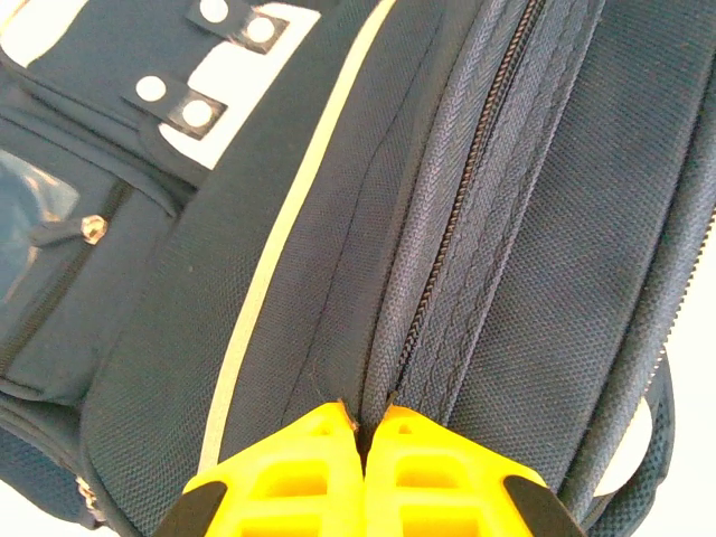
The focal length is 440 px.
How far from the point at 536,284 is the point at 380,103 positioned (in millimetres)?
72

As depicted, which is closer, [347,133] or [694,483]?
[347,133]

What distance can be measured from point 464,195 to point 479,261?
1.5 centimetres

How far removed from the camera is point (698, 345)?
0.978 ft

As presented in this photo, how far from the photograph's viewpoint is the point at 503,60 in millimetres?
93

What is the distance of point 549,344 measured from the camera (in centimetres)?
9.4

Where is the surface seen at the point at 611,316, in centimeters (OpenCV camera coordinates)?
(5.3, 1.0, 9.1)

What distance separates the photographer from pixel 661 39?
0.103 m

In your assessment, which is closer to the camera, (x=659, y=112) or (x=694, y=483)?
(x=659, y=112)

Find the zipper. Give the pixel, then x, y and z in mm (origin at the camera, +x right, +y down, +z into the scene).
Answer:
(470, 214), at (24, -11, 94)

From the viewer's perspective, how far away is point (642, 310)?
90 millimetres

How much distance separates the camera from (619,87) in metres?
0.103

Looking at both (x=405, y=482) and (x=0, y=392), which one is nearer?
(x=405, y=482)

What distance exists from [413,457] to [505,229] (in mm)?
52

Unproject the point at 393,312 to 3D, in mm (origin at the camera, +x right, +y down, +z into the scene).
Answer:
(7, 9, 90)

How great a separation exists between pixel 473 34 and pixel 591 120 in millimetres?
36

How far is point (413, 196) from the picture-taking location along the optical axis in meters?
0.091

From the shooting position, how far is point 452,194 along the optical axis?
9.2 centimetres
